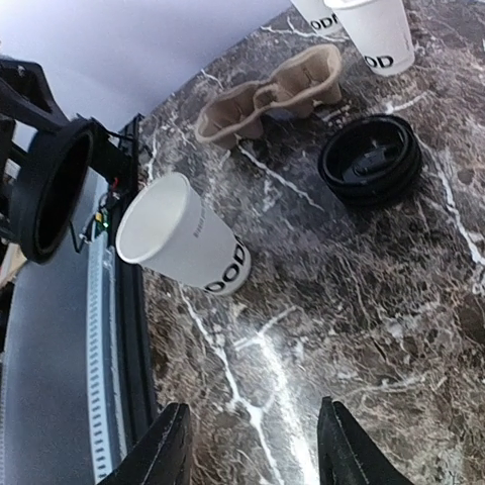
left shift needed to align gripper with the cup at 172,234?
Yes
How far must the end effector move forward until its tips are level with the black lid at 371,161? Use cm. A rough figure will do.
23 cm
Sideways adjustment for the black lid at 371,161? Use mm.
102 mm to the right
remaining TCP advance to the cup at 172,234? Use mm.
171 mm
